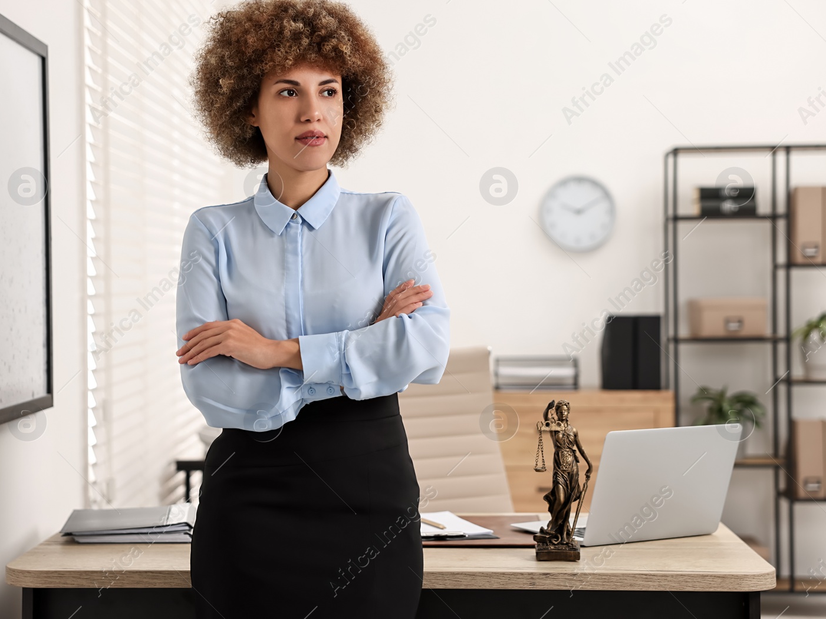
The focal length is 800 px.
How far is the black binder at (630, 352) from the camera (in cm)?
352.3
